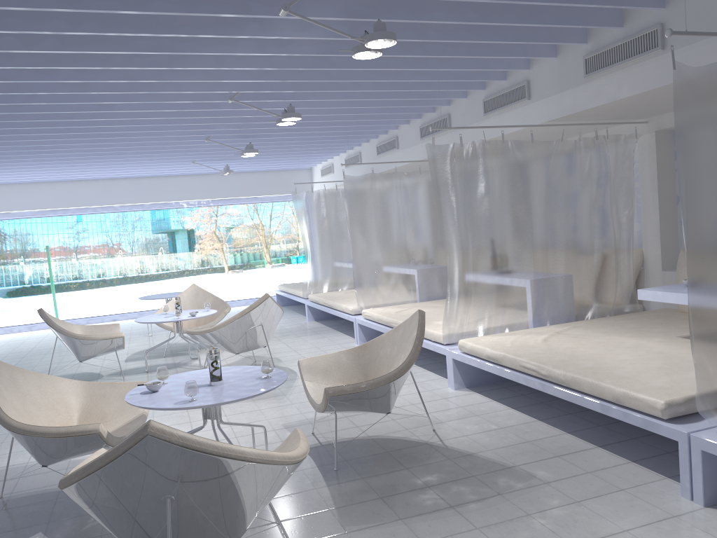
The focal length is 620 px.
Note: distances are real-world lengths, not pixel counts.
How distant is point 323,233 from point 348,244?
0.41 meters

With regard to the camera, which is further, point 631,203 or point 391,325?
point 391,325

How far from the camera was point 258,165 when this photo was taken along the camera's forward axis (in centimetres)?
1068

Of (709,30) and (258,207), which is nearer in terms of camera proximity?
(709,30)

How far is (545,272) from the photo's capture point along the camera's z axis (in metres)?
5.05

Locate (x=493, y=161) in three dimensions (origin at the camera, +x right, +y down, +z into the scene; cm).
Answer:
(104, -83, 479)

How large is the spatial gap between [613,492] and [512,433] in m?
0.89

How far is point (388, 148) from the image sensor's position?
26.3 ft

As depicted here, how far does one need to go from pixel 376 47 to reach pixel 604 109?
2119 millimetres

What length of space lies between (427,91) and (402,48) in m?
1.64

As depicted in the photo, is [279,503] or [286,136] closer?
[279,503]

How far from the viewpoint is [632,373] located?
3263 millimetres

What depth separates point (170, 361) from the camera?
6735 millimetres

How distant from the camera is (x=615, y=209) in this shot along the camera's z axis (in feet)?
17.3

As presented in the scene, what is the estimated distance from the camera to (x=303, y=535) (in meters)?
2.64

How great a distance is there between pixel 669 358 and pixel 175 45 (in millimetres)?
3451

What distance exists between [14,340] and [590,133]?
8544 millimetres

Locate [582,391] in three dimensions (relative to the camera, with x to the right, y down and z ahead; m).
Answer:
(1.21, 0.66, 3.36)

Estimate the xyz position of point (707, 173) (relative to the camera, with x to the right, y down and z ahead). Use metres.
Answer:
(1.46, -0.40, 2.60)

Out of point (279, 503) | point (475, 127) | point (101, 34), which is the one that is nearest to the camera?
point (279, 503)

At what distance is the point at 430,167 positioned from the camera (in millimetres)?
4635

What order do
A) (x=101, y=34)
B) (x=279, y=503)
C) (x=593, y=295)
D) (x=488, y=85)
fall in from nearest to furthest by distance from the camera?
(x=279, y=503) < (x=101, y=34) < (x=593, y=295) < (x=488, y=85)

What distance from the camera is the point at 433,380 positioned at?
5029mm
